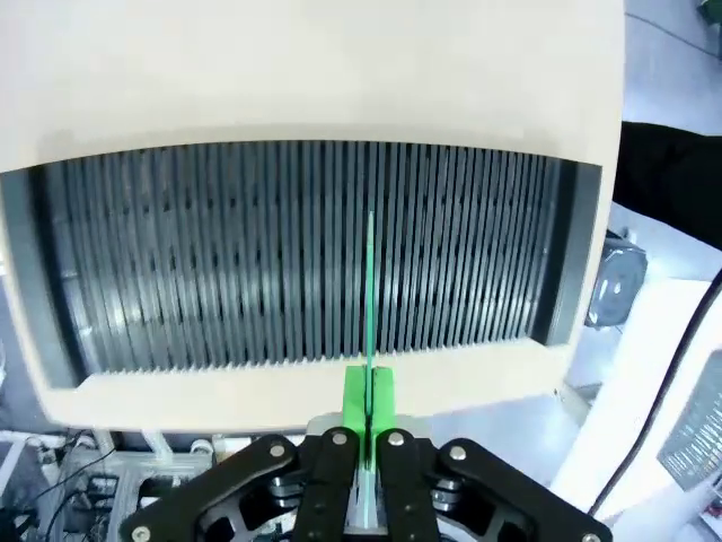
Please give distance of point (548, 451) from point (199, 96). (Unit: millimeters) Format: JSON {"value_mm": 2352}
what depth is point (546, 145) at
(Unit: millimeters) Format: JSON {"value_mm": 332}
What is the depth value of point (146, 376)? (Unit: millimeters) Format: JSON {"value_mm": 321}
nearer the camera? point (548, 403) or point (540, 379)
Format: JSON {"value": "point (540, 379)"}
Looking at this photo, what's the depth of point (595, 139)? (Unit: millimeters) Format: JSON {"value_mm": 342}
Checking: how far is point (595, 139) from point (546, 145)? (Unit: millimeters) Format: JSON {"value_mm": 67}
